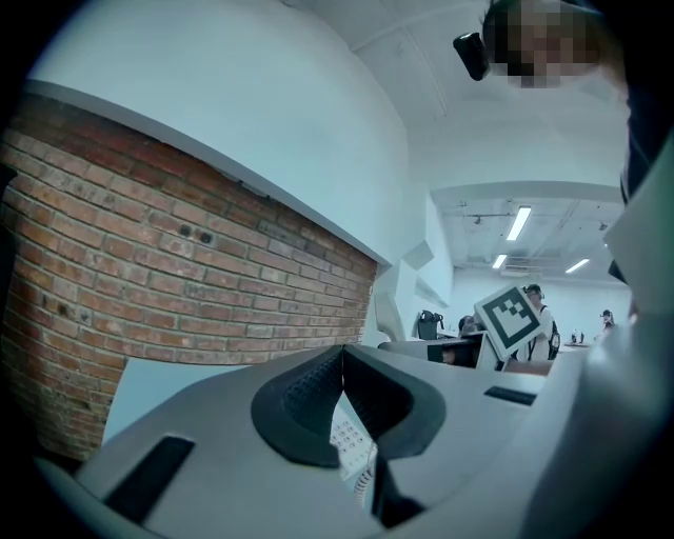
Input: Which is at a greater distance from the camera, the point at (425, 165) or the point at (320, 178)?
Output: The point at (425, 165).
Input: What's the camera's distance to the point at (403, 166)?
Output: 125.5 centimetres.
Input: what is distance of the point at (215, 355) to the camera
Output: 44.6 centimetres.
